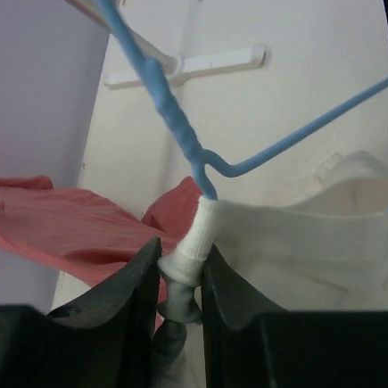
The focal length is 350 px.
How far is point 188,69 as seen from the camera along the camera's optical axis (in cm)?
63.7

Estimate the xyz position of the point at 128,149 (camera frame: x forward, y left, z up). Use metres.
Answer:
(0.712, 0.134, 0.091)

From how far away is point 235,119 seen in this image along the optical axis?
0.58 metres

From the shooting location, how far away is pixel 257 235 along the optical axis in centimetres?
15.7

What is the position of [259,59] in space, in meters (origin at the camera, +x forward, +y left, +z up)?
(0.559, -0.106, 0.216)

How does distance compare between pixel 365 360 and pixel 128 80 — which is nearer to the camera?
pixel 365 360

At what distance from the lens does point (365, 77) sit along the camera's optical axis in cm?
47.9

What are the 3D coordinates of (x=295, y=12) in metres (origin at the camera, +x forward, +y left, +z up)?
(0.559, -0.164, 0.291)

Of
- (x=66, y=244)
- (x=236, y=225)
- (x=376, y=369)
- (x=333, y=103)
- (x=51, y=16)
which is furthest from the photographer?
(x=51, y=16)

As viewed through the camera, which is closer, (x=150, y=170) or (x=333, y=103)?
(x=333, y=103)

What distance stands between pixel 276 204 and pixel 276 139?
103 millimetres

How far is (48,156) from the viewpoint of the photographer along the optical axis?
2.457 ft

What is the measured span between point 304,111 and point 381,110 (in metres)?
0.10

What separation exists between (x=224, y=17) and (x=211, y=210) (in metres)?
0.61

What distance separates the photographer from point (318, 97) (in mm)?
511

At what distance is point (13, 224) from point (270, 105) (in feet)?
1.34

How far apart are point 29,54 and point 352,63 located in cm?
60.4

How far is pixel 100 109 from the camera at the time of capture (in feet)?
2.57

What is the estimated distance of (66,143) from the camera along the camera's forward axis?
2.562 feet

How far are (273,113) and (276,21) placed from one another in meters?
0.16

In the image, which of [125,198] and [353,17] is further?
[125,198]

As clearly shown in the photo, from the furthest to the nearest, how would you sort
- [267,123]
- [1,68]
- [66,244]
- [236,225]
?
[1,68] → [267,123] → [66,244] → [236,225]

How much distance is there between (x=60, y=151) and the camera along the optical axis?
770mm
